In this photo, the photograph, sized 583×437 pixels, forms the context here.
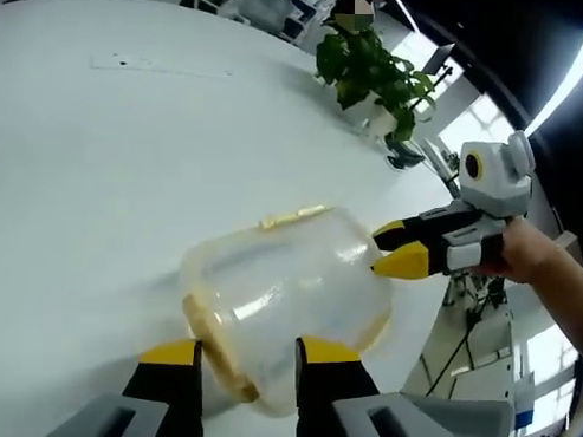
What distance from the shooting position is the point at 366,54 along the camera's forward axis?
487 mm

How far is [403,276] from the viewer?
7.50 inches

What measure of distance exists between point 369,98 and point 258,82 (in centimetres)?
31.1

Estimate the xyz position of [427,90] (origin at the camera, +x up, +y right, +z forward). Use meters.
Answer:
(0.362, 0.401, 0.572)

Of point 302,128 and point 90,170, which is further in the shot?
point 302,128

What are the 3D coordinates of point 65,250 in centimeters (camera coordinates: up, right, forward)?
(-2.3, -16.2, 12.5)

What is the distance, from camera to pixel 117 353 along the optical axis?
117mm

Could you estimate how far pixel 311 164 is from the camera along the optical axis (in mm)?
394

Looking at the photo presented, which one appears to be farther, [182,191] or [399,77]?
[399,77]

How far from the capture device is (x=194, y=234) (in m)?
0.205

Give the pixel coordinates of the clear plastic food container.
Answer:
(286, 297)

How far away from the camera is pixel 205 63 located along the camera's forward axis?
39.8 centimetres

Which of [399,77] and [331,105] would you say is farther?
[331,105]

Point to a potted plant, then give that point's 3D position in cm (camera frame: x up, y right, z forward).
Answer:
[370, 71], at (34.8, 19.9, 50.3)

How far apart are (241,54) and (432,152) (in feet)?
9.739

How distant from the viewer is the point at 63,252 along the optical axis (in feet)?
0.404

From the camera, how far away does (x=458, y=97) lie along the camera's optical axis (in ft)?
13.333

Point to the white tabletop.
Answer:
[44, 160]

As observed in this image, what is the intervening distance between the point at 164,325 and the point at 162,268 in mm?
45

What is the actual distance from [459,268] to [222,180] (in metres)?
0.248

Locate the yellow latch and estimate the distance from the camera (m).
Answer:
[219,345], 0.103 m
